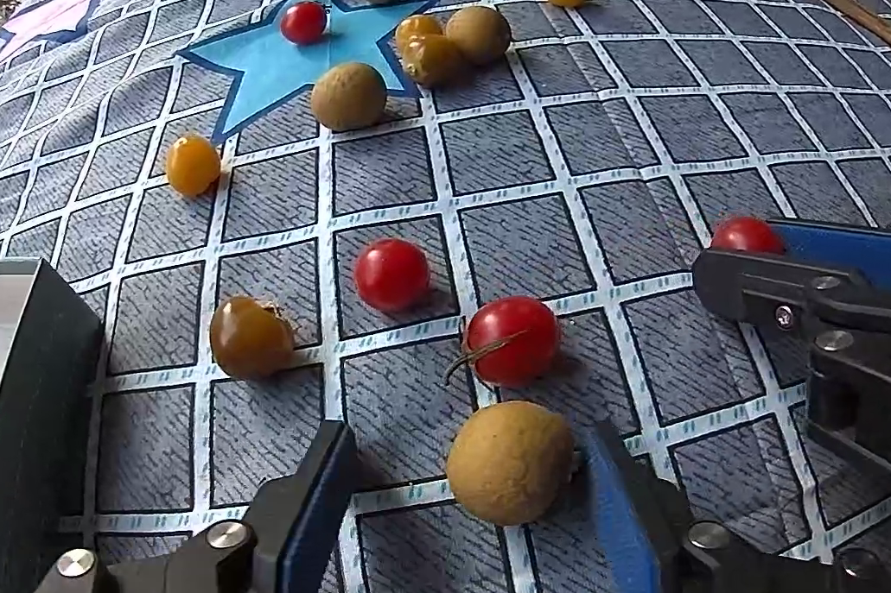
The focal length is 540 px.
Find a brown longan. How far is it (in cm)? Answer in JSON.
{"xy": [510, 463], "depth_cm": 10.4}
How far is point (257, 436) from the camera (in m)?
0.129
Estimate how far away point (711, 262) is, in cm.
13.4
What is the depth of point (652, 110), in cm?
18.7
